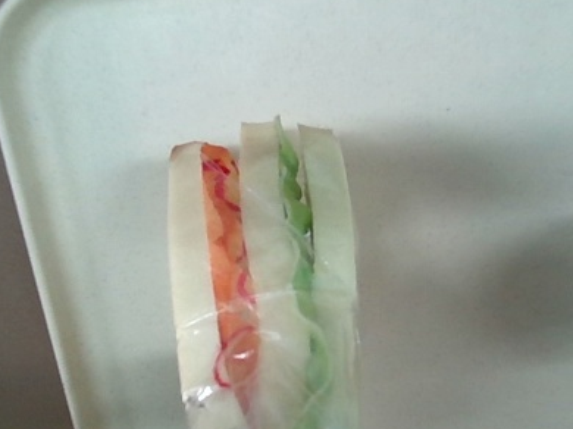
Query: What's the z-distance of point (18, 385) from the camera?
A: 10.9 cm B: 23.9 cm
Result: B
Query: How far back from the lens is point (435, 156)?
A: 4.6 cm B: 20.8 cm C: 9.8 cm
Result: B
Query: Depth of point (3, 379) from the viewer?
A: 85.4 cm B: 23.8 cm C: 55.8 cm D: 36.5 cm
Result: B
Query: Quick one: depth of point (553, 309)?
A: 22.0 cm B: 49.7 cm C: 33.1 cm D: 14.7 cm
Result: A
